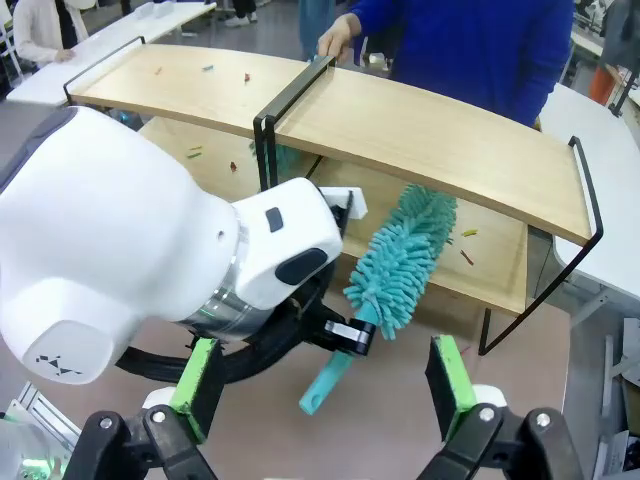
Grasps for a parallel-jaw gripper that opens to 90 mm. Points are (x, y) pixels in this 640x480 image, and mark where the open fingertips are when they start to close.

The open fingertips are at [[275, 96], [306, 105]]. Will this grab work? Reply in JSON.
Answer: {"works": true}

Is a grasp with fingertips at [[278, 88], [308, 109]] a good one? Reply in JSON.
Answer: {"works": true}

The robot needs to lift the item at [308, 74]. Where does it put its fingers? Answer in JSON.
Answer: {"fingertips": [[279, 84], [314, 105]]}

